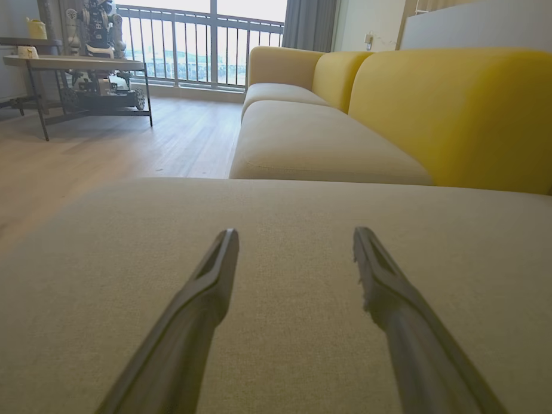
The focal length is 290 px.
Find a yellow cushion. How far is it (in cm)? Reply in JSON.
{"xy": [337, 66], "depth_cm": 200.0}
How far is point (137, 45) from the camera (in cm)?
362.0
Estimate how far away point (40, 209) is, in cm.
111.6
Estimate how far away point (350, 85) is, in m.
1.805
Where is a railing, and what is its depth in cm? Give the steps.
Pixel: (165, 32)
Edges: (193, 83), (200, 13)
Size in pixels = sqrt((200 - 193)^2 + (83 - 13)^2) = 70 px
True size: about 84.6 cm
Distance = focal length * true size / size in pixels = 290 * 84.6 / 70 = 350.5 cm
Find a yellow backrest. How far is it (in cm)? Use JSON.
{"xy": [478, 108], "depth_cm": 74.4}
